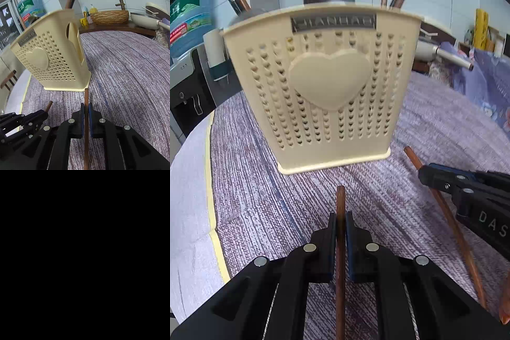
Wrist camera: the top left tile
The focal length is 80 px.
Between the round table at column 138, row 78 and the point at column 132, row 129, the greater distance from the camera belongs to the round table at column 138, row 78.
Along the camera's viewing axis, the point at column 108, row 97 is 14.8 cm out.
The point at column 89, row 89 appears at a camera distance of 17.2 cm.
